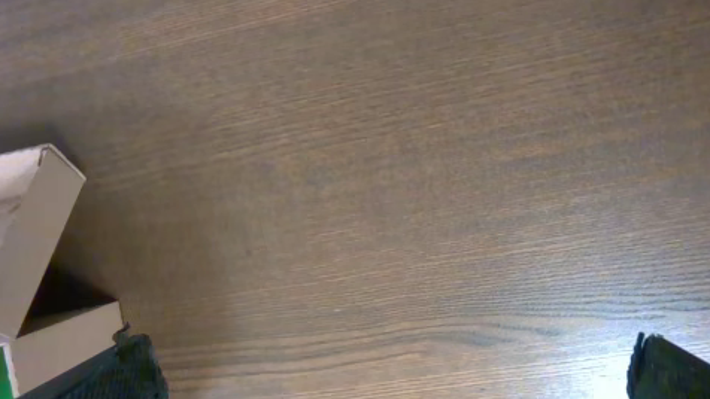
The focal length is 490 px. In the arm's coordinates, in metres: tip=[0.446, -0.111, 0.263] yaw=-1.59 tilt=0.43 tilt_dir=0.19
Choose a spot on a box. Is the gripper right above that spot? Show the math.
Box: pixel (0, 198)
Where the gripper would land: (434, 227)
Offset right in the image ≈ -0.351 m
Offset up in the image ≈ 0.017 m
Image right, in the arm's axes = (cos(yaw), sin(yaw)) = (cos(-1.59), sin(-1.59)) = (-0.019, -1.000)
Image up, in the arm's axes = (-sin(yaw), cos(yaw)) = (1.000, -0.019)
Move = offset right × image right + offset up × image up = -0.351 × (-0.019, -1.000) + 0.017 × (1.000, -0.019) = (0.024, 0.351) m
Goal = tip + move = (0.446, -0.111) + (0.024, 0.351) = (0.470, 0.240) m
Length of the move = √(0.024² + 0.351²) = 0.352 m
Lined up (within 0.02 m)? 0.352 ≥ 0.02, so no
